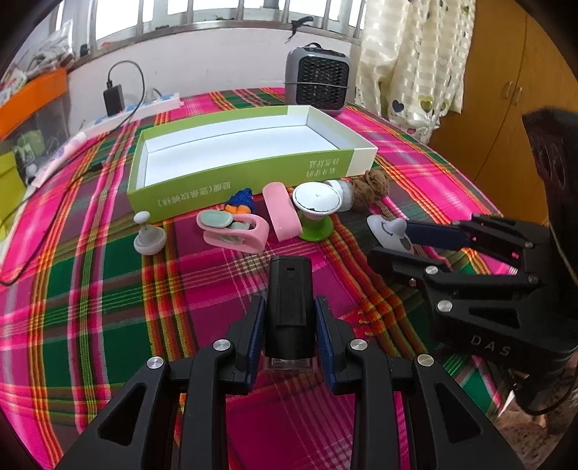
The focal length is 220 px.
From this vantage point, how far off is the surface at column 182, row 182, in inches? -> 5.7in.
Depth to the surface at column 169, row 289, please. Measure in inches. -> 5.0in.
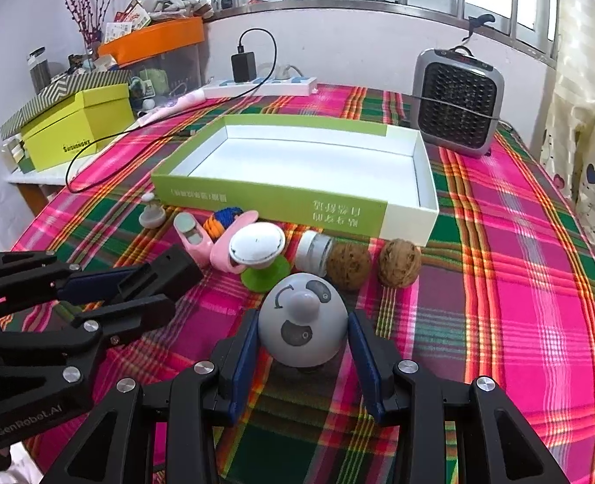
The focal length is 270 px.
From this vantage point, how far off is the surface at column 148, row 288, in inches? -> 4.8in.
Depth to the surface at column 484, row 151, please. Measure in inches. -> 10.6in.
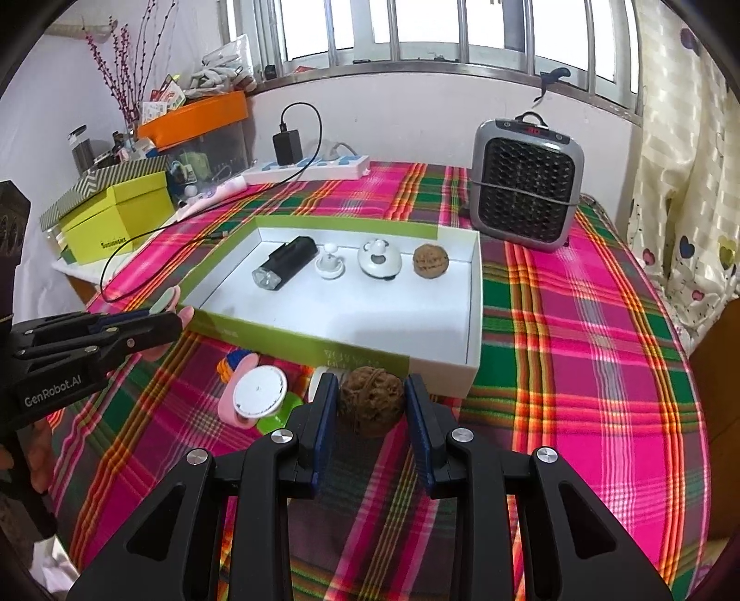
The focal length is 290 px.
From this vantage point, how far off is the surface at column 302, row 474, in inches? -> 2.6in.
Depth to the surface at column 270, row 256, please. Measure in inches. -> 9.8in.
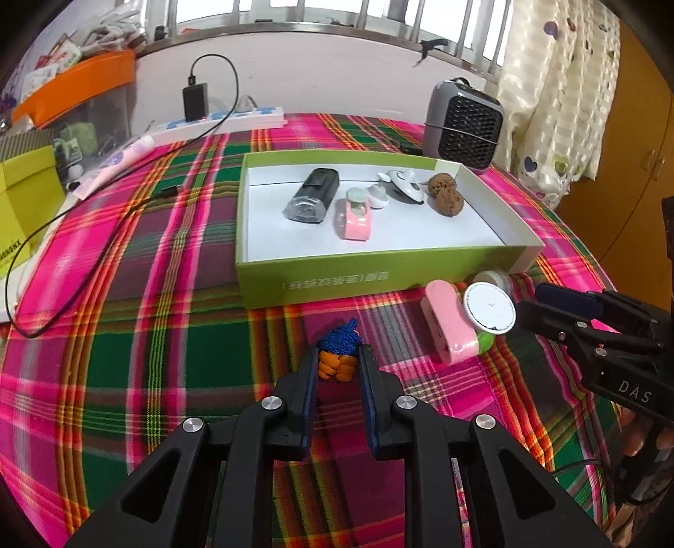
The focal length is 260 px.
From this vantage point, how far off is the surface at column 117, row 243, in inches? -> 6.4in.
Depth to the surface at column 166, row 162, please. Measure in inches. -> 10.4in.
